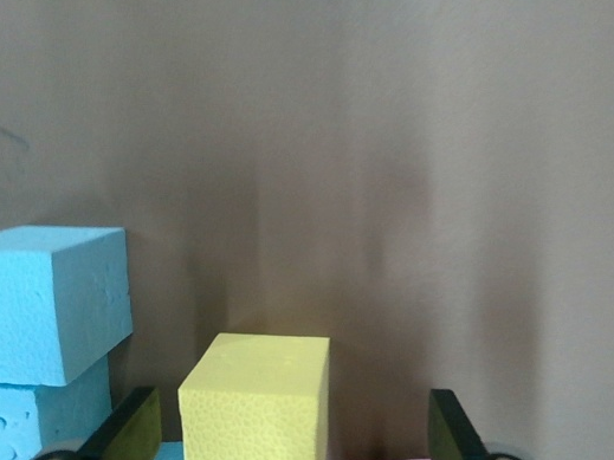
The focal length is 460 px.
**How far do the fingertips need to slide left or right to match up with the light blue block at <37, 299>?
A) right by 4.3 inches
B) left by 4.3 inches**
B

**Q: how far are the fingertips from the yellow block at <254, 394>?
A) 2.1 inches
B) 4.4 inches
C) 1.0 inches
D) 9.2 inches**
C

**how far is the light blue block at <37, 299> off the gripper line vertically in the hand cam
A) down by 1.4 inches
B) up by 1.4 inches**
B

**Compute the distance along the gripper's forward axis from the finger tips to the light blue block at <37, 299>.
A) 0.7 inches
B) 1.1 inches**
B

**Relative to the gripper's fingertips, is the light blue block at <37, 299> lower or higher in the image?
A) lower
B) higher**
B

